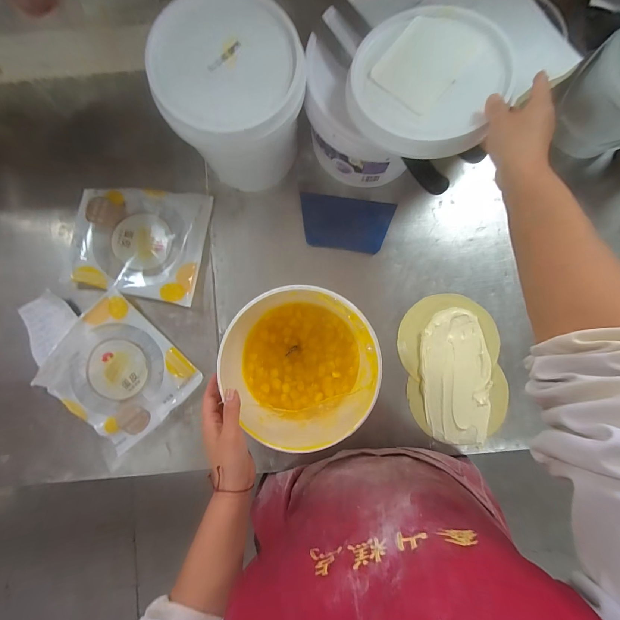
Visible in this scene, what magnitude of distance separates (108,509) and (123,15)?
1446 mm

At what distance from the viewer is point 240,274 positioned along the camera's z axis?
0.559 meters

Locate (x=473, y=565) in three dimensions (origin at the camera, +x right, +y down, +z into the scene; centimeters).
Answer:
(11.6, 18.1, 21.2)

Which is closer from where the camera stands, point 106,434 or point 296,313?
point 296,313

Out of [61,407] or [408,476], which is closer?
[408,476]

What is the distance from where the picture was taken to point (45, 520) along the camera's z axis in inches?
40.71

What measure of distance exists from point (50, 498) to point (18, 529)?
119 mm

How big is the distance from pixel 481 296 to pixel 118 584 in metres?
1.566

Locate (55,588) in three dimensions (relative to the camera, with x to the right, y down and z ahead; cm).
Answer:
(-88.3, 96.3, 103.6)

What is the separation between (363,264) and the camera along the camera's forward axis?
0.562 meters

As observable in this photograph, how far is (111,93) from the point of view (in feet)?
1.785

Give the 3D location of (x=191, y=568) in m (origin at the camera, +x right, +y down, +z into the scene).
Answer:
(-0.119, 0.259, 0.300)

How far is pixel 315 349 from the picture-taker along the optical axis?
470mm

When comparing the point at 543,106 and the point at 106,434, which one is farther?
the point at 106,434

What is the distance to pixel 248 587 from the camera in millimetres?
241

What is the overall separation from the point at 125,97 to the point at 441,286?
674 millimetres

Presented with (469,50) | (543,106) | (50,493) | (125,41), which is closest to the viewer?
(543,106)

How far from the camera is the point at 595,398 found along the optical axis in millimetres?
216

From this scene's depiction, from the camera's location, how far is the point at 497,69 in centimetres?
36.1

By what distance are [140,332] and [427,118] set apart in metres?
0.549

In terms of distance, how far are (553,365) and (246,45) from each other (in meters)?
0.503

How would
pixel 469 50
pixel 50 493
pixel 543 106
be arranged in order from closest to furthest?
pixel 543 106 < pixel 469 50 < pixel 50 493

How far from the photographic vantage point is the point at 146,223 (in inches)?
21.56
